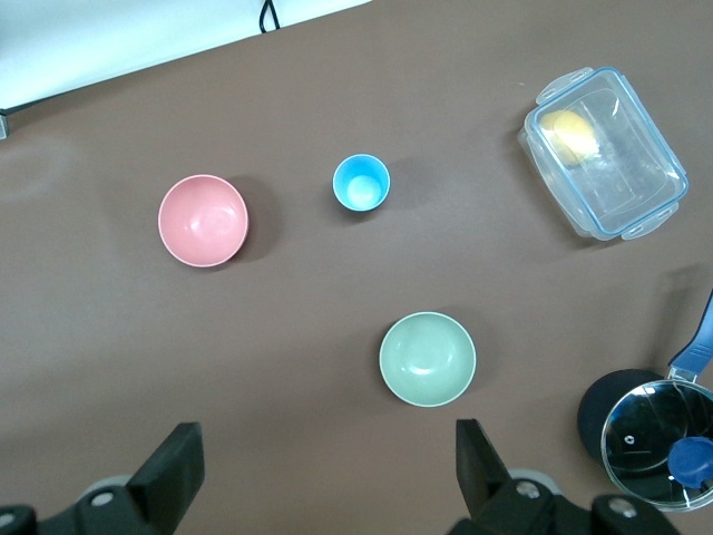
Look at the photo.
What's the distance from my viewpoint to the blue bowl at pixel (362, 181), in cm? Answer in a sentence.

The blue bowl at pixel (362, 181) sits 64.9 centimeters from the camera.

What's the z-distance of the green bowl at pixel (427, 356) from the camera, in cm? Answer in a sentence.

From the viewpoint of this photo, the green bowl at pixel (427, 356) is 64.9 centimeters away.

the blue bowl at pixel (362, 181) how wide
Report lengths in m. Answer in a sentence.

A grasp on the blue bowl at pixel (362, 181) requires a jaw opening of about 0.079 meters.

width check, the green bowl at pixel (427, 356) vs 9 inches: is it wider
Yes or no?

no

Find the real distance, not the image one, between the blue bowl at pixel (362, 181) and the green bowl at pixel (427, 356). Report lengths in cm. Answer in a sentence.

The distance of the blue bowl at pixel (362, 181) from the green bowl at pixel (427, 356) is about 28.1 centimeters.

